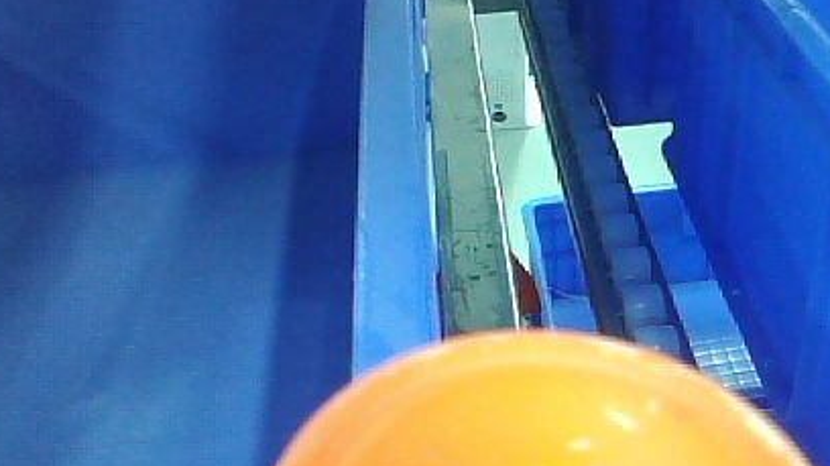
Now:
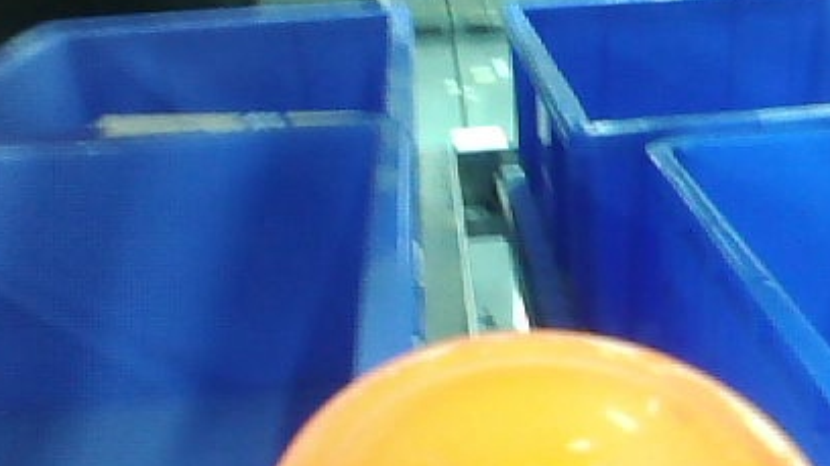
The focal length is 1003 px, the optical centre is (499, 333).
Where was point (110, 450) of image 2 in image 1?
[118, 213]
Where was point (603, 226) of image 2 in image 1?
out of view
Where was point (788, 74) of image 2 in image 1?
out of view
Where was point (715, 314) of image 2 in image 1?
[738, 56]
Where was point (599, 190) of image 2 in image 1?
out of view
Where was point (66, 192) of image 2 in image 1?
out of view
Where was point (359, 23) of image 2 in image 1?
out of view
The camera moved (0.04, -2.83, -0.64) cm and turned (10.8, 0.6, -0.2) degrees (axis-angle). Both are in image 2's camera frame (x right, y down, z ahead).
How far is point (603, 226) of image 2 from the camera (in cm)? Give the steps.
In image 1: out of view, so can't triangulate
Depth: about 67.2 cm
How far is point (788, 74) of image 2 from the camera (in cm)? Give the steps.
In image 1: out of view, so can't triangulate
Depth: about 97.2 cm
